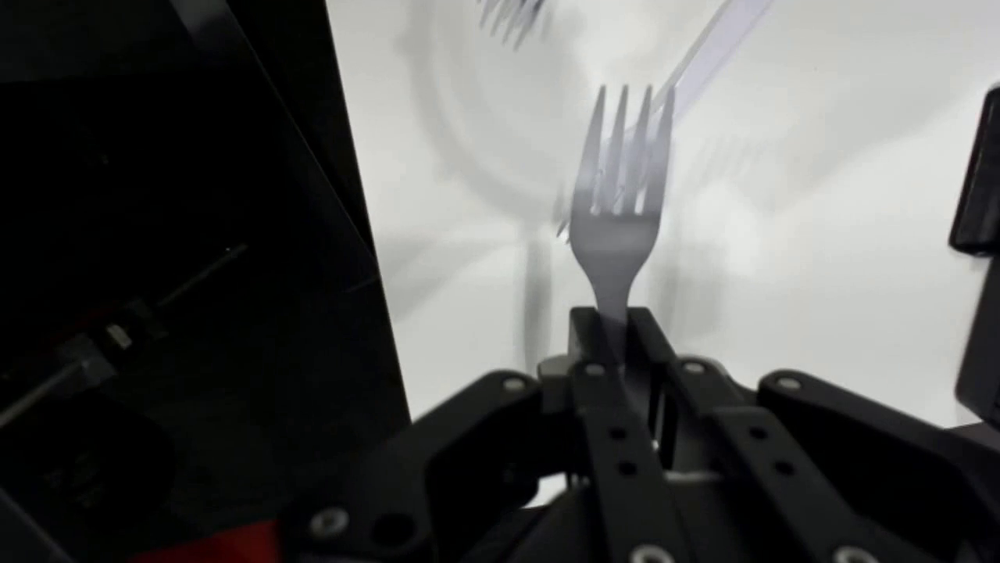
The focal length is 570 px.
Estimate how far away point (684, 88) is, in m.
0.240
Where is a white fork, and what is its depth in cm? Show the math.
Location: (615, 239)
Endpoints: (570, 211), (659, 226)
Apparent span = √((659 − 570)² + (226 − 211)²) = 90 px
Actual span ≈ 2.5 cm
Distance = focal length × actual span ÷ apparent span = 570 × 2.5 ÷ 90 = 15.8 cm
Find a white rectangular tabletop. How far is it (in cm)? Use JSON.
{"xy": [820, 313], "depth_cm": 27.7}
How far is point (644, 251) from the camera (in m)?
0.160
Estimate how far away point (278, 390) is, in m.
1.085
